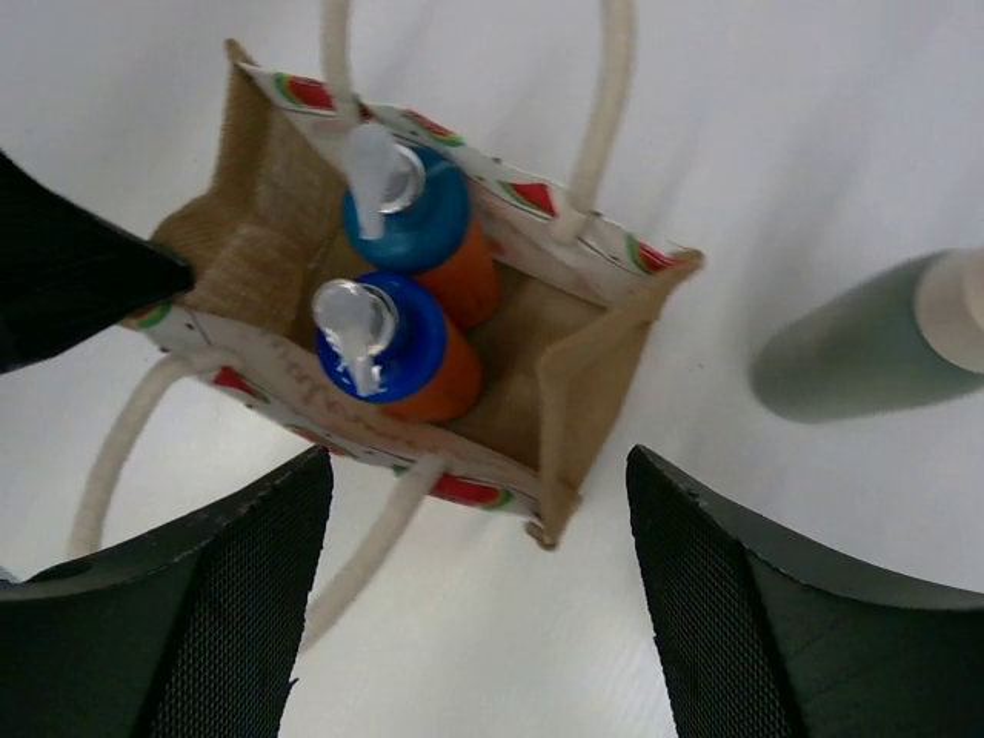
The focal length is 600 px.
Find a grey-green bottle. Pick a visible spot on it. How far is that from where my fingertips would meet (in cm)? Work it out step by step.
Where the fingertips would meet: pixel (476, 456), depth ≈ 14.9 cm
Grey-green bottle: pixel (861, 362), depth ≈ 24.4 cm
Ahead = object depth - fingertip depth = 24.4 - 14.9 = 9.5 cm
Right of the fingertips ≈ 15.5 cm
Down from the fingertips ≈ -2.5 cm
Distance = √(ahead² + right² + down²) = √(9.5² + 15.5² + (-2.5)²) = 18.4 cm
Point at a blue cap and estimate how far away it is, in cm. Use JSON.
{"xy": [392, 346], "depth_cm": 23.1}
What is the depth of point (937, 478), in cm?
34.1
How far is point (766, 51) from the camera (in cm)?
38.7
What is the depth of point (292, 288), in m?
0.337
